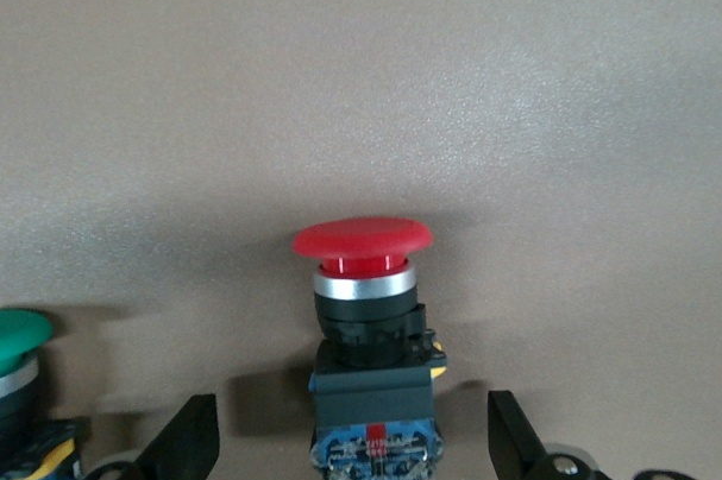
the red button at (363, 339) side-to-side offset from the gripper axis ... right 0.5 centimetres
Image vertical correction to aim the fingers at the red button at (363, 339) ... up
